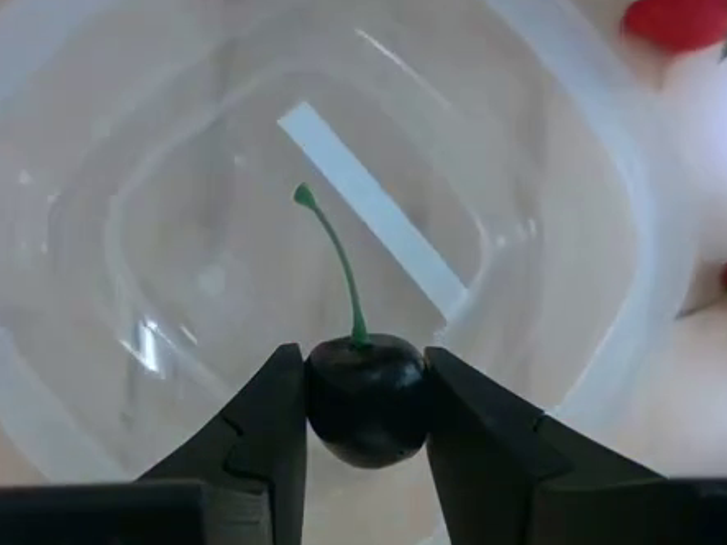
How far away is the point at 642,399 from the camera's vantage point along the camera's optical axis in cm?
19.6

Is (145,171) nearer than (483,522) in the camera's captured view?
No

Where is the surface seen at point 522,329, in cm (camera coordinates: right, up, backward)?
(5.4, -1.9, -18.8)

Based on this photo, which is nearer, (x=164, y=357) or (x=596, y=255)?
(x=164, y=357)

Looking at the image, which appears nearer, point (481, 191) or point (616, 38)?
point (481, 191)

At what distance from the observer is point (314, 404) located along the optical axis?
0.316 ft

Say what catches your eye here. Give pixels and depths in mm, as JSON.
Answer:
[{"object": "dark cherry", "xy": [366, 394], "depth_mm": 94}]

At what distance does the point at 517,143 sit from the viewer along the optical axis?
0.643ft

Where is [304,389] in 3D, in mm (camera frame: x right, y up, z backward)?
(-10, -20, -89)

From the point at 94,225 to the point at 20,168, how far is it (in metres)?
0.029

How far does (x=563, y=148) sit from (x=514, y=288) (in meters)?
0.056

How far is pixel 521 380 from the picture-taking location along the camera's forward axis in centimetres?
18.5

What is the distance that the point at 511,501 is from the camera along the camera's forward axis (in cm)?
6.8

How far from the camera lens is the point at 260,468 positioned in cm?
6.0

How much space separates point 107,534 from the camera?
0.114 feet

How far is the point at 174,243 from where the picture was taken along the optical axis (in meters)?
0.163

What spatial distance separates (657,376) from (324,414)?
6.02 inches

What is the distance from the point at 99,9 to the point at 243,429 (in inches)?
6.37
